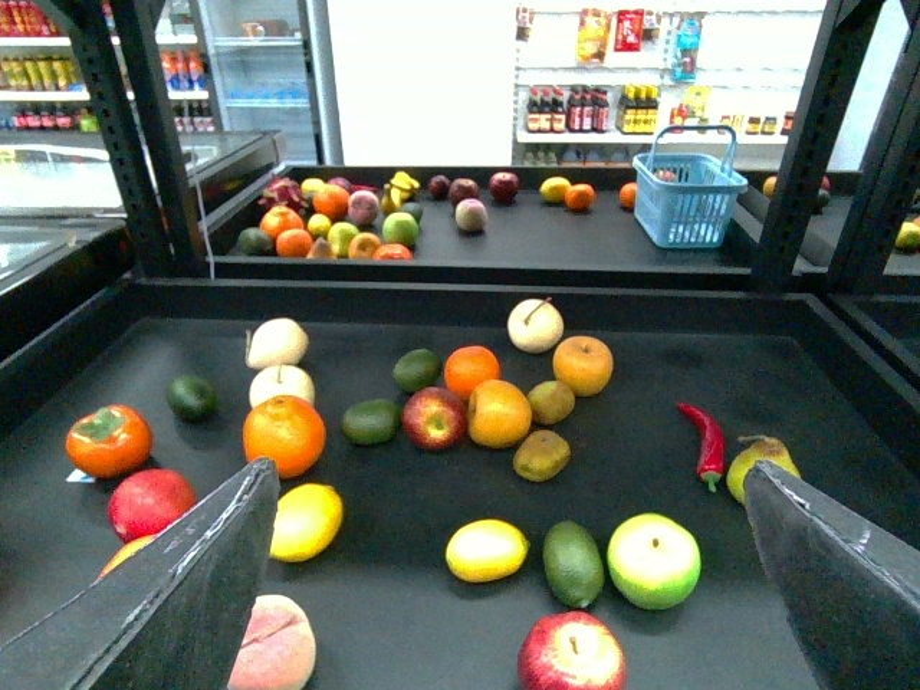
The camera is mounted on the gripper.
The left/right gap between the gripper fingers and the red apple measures 75 millimeters to the right.
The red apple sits 427 millimeters from the camera.
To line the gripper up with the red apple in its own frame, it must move 339 millimeters down.
